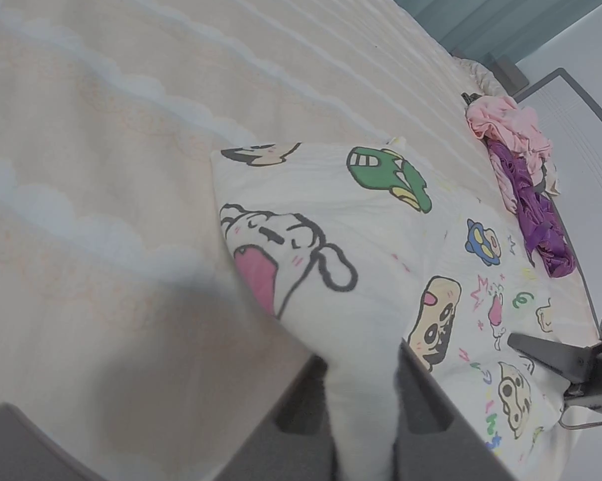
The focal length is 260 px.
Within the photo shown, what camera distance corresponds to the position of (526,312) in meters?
0.158

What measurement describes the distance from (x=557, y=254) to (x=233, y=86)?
2.046 ft

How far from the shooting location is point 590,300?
21.93 inches

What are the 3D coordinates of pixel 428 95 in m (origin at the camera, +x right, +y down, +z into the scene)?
(0.201, -0.238, 0.345)

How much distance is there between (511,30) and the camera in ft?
2.802

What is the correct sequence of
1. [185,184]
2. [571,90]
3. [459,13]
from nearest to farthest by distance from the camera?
[185,184] → [571,90] → [459,13]

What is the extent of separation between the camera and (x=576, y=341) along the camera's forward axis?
375mm

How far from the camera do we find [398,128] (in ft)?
0.769

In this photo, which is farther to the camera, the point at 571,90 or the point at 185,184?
the point at 571,90

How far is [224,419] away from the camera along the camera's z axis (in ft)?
0.285

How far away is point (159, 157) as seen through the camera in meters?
0.108

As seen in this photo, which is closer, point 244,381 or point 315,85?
point 244,381

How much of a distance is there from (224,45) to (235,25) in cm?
3.6

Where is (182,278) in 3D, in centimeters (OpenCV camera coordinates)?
(-4.5, 1.5, 9.8)

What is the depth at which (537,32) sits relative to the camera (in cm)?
78.9

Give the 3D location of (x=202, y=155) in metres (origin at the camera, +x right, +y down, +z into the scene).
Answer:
(-0.048, -0.039, 0.119)

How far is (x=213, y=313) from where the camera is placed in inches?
3.92

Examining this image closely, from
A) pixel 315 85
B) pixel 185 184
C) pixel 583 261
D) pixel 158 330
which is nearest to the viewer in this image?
pixel 158 330

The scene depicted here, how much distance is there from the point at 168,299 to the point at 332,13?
0.394 metres

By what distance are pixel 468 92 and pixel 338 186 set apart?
2.723ft

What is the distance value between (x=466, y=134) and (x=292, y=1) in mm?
377

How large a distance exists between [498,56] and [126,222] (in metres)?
1.945

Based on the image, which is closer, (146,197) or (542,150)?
(146,197)
